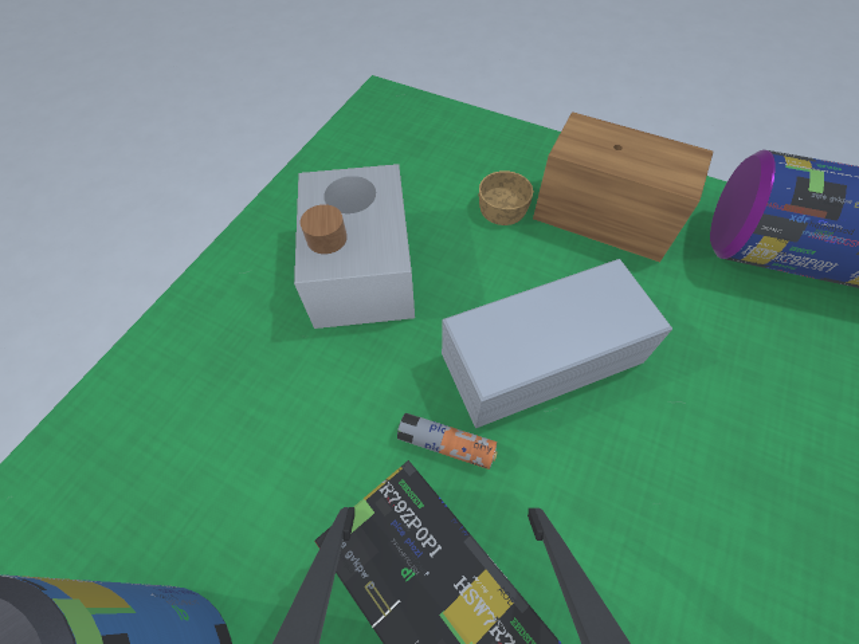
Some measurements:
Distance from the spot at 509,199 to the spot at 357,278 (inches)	5.6
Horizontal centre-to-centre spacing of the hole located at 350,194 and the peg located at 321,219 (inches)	1.4
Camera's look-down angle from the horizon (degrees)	59
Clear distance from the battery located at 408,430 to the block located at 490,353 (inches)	0.2
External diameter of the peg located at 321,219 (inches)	0.9
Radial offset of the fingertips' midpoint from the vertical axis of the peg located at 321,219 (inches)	6.2
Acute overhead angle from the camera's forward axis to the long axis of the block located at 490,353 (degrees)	70
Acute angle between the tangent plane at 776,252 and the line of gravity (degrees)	1
